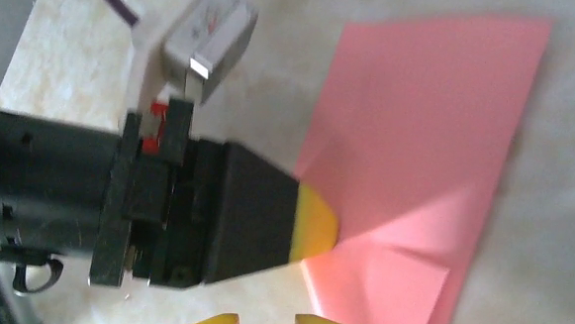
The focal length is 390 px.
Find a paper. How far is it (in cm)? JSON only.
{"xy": [418, 112], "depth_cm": 18.0}
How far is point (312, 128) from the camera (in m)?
0.212
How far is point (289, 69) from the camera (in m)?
0.227
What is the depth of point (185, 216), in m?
0.157
